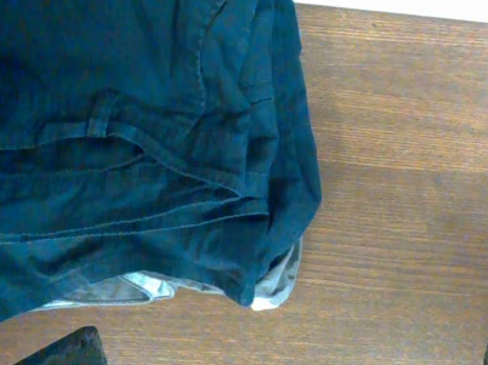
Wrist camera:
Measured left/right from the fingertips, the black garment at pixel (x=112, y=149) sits 0.122 m to the left.
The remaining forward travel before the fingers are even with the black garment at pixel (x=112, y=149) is 0.177 m.
